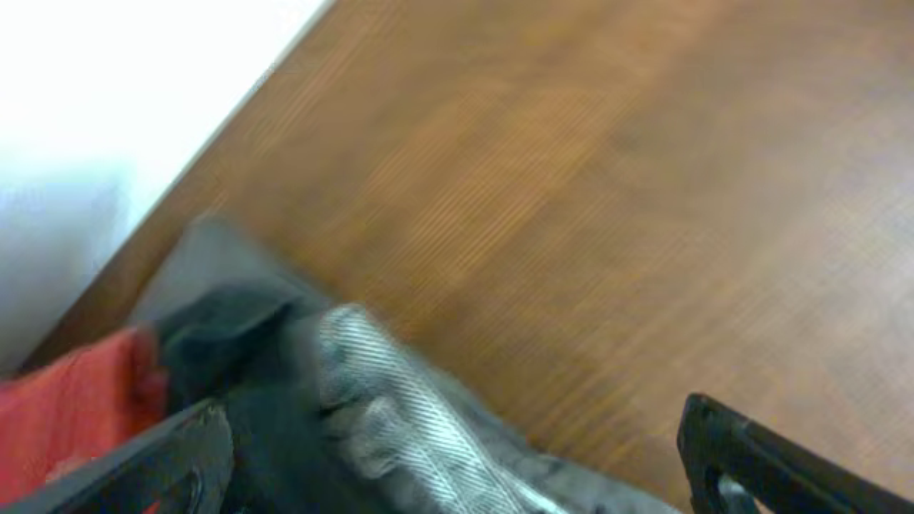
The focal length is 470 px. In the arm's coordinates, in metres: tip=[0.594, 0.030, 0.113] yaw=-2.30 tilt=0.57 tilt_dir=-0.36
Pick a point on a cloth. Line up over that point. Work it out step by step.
Cloth: at (87, 401)
Spot straight below the gripper: (514, 352)
Error right in the image ≈ -0.107 m
Error up in the image ≈ -0.005 m
Image right, in the arm's axes = (cos(yaw), sin(yaw)) = (cos(-2.30), sin(-2.30)) = (-0.666, -0.746)
Image up, in the arm's axes = (-sin(yaw), cos(yaw)) = (0.746, -0.666)
Move = error right * image right + error up * image up = -0.107 * (-0.666, -0.746) + (-0.005) * (0.746, -0.666) = (0.068, 0.083) m
Target = tip + move = (0.594, 0.030) + (0.068, 0.083) = (0.662, 0.113) m
Distance to move = sqrt(0.068^2 + 0.083^2) = 0.107 m
Lined up before moving (within 0.02 m)? 0.107 >= 0.02, so no
